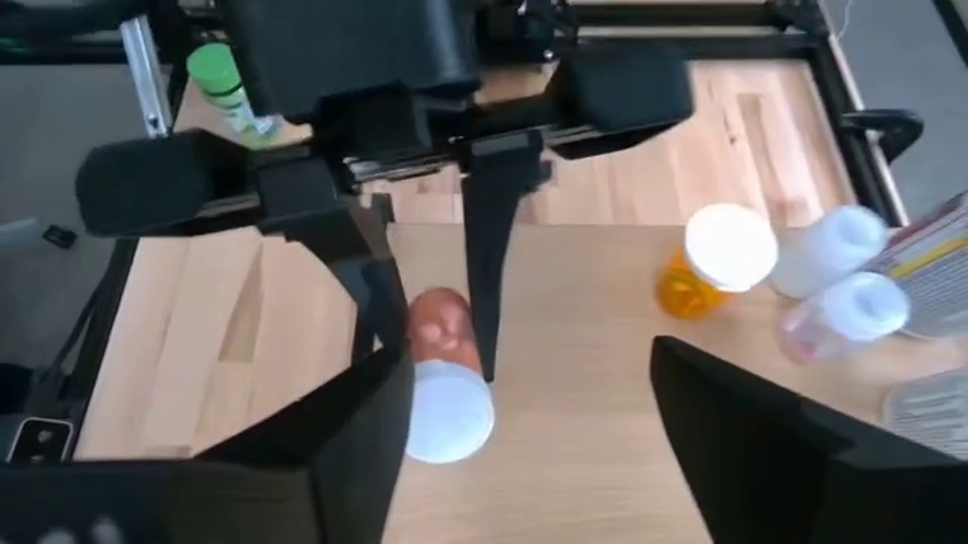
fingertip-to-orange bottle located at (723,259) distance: 6.6 inches
